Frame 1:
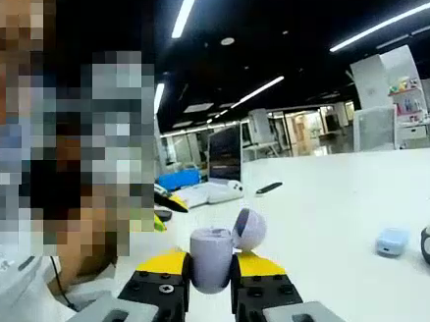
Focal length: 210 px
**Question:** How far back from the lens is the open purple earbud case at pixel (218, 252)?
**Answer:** The open purple earbud case at pixel (218, 252) sits about 0.097 m away.

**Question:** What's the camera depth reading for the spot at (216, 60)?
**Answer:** 3.637 m.

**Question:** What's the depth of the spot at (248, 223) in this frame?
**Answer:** About 0.102 m from the camera.

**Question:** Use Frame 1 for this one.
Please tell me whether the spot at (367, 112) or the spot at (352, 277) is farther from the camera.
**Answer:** The spot at (367, 112) lies farther out.

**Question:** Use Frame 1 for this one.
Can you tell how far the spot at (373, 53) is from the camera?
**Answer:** Estimated at 3.470 m.

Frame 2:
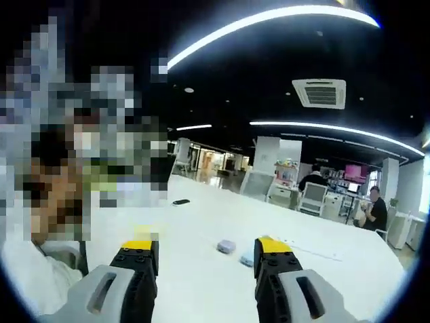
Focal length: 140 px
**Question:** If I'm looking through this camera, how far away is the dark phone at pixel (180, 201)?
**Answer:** Estimated at 0.739 m.

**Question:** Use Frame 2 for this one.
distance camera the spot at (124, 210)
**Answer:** 0.471 m.

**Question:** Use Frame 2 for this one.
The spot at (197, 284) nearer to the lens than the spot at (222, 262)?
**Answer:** yes

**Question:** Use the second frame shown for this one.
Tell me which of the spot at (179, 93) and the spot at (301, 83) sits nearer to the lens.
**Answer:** The spot at (301, 83) is closer to the camera.

